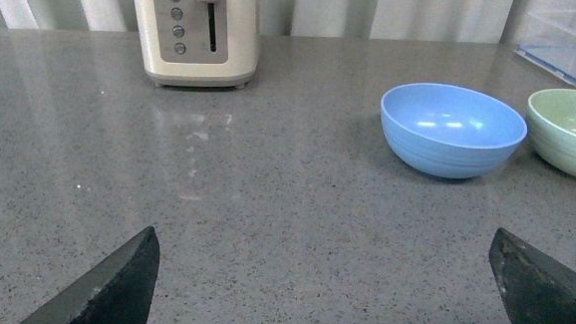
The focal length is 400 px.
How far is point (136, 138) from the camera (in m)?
0.423
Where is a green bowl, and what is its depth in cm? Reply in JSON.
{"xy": [564, 118], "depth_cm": 44.0}
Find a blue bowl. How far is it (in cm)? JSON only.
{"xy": [450, 132], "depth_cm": 42.1}
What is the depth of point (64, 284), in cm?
25.9
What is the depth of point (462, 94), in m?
0.418
